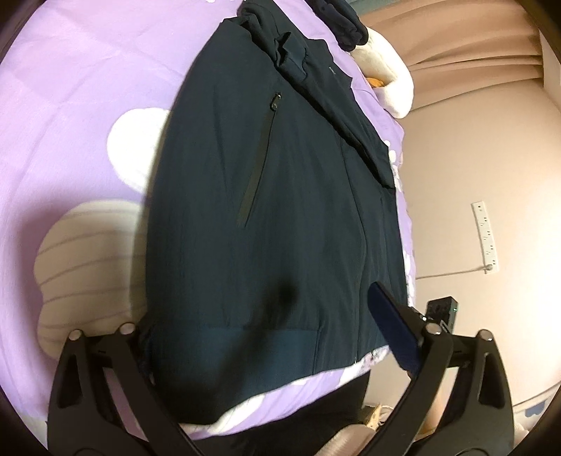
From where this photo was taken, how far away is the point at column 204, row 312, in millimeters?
102 millimeters.

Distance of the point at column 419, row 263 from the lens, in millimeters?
1056 millimeters.

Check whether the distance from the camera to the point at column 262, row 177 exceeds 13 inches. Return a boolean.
False

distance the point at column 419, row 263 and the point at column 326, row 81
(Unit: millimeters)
1151 millimeters.

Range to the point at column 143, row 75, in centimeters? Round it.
10 centimeters.

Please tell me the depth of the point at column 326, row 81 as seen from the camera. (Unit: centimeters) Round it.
31 centimeters.

